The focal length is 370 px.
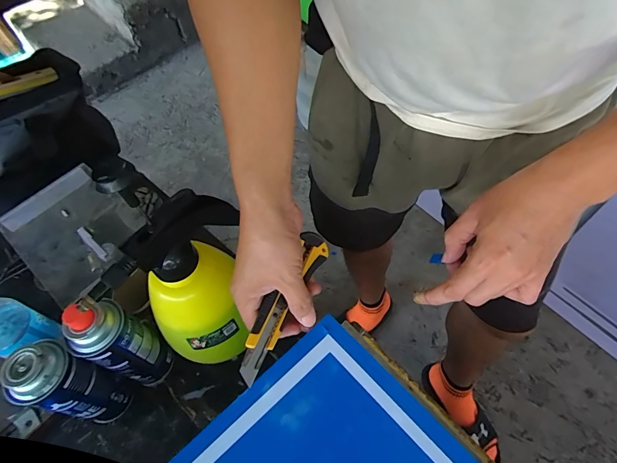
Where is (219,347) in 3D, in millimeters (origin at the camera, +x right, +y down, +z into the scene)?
(-111, 145, 463)

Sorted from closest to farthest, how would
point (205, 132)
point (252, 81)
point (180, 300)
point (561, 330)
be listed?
point (252, 81)
point (180, 300)
point (561, 330)
point (205, 132)

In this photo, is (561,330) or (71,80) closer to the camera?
(71,80)

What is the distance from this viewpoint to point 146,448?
19.25 inches

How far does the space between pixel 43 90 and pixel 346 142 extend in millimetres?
606

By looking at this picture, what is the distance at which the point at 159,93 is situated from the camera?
1.817 metres

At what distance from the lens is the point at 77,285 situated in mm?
612

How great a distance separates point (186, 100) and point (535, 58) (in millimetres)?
1761

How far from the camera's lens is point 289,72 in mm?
339

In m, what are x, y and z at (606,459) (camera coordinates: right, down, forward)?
(0.728, 0.558, 0.925)

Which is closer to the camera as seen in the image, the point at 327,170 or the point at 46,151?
the point at 327,170

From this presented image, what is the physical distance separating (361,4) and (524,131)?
0.252 m

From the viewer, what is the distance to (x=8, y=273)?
2.127 ft

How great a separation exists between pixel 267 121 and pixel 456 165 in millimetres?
240

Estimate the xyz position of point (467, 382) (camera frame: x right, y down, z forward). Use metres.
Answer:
(0.364, 0.346, 0.862)

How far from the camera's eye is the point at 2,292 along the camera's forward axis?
623mm

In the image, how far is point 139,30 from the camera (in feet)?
5.906

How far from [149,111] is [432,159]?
165.8cm

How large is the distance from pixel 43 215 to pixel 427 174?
588 mm

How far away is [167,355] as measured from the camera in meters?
0.527

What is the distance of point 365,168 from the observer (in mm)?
502

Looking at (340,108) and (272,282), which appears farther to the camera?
(340,108)

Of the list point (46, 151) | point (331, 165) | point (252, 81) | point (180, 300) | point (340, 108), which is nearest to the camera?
point (252, 81)
